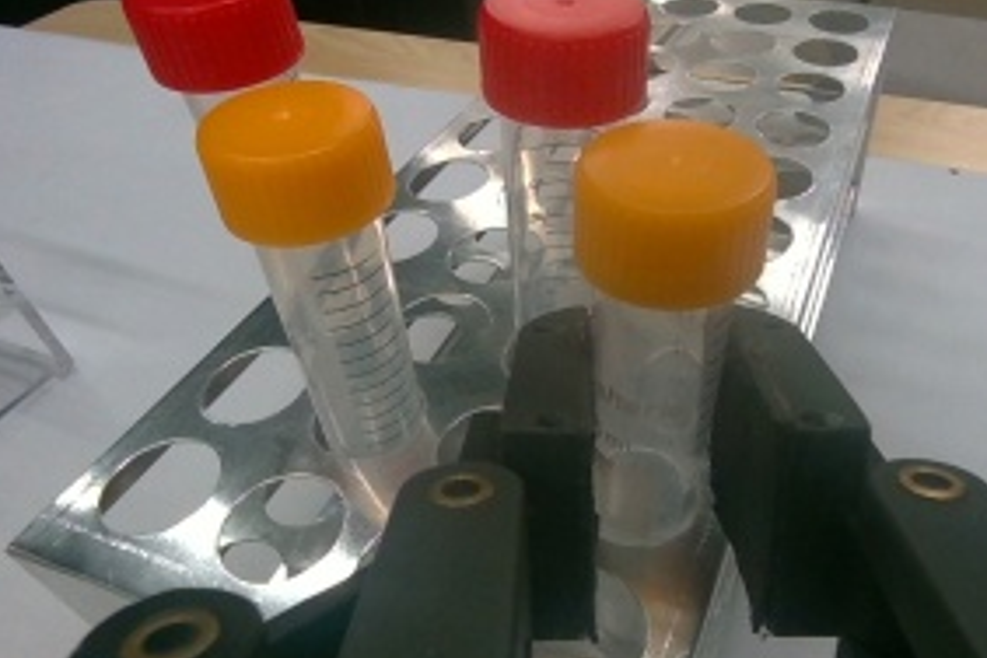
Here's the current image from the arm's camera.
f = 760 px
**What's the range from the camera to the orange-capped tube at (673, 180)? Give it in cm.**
6.8 cm

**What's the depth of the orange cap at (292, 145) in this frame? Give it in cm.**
8.4 cm

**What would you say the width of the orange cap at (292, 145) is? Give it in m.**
0.020 m

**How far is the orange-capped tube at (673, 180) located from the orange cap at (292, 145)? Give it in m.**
0.045 m

